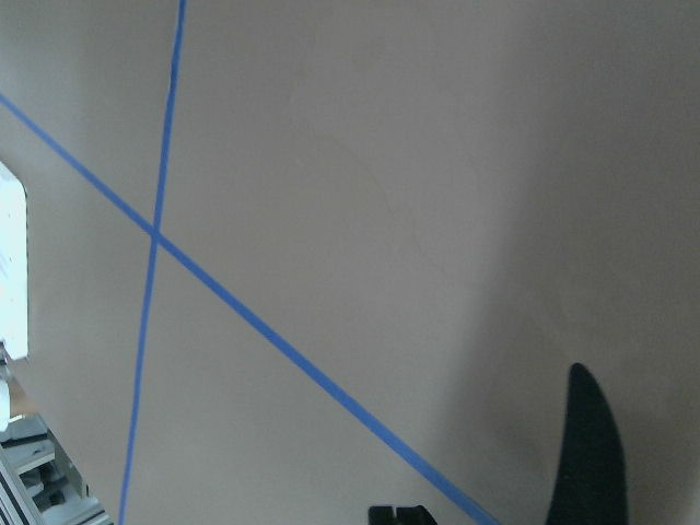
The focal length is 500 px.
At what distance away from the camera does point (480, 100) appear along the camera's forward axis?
0.772 ft

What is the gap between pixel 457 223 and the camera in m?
0.255

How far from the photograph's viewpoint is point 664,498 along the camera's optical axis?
0.717 feet

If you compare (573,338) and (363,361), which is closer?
(573,338)

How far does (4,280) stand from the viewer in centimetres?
63.0

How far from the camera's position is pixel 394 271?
285 mm

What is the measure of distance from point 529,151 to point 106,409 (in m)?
0.538

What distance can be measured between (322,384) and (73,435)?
0.484 m

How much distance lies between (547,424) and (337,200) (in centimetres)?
16.5

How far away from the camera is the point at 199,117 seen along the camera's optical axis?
36.7cm

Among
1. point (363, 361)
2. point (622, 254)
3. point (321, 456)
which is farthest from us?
point (321, 456)

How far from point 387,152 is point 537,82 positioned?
0.275 ft

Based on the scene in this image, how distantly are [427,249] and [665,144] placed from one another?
11.7 cm

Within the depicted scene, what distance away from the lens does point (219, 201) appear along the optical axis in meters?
0.371

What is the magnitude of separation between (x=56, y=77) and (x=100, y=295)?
0.221 meters

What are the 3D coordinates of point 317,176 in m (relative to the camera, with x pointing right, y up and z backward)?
(-0.020, 0.051, -0.307)

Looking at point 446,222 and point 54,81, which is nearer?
point 446,222

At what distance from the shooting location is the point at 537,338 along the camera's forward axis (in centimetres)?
24.1

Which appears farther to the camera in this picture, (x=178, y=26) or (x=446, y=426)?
(x=178, y=26)

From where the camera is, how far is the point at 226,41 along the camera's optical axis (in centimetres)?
33.4

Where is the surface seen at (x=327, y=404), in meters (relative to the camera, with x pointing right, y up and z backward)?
(-0.015, -0.097, -0.340)

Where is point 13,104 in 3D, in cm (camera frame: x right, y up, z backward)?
(-38.4, 17.8, -57.3)

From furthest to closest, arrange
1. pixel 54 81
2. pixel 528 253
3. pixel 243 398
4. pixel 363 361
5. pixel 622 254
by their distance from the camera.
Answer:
pixel 54 81, pixel 243 398, pixel 363 361, pixel 528 253, pixel 622 254
